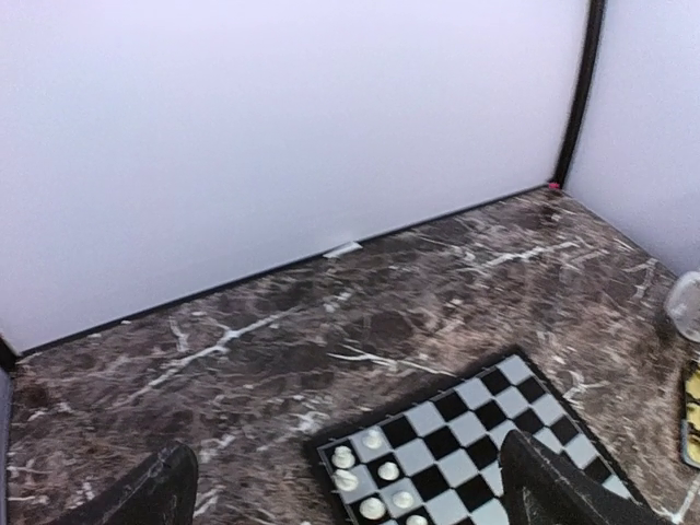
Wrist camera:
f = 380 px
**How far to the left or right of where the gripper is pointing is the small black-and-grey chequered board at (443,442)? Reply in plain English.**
In the left-right direction, the small black-and-grey chequered board at (443,442) is displaced from the claw by 9.9 cm right.

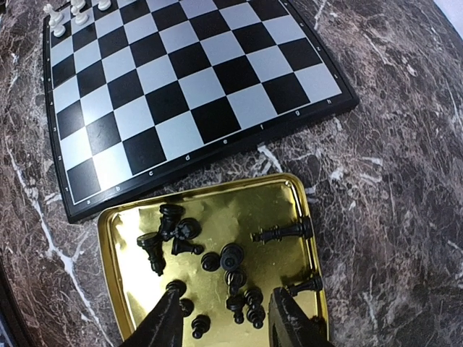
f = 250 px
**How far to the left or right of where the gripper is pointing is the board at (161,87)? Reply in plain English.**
In the left-right direction, the board at (161,87) is displaced from the claw by 5.5 cm left.

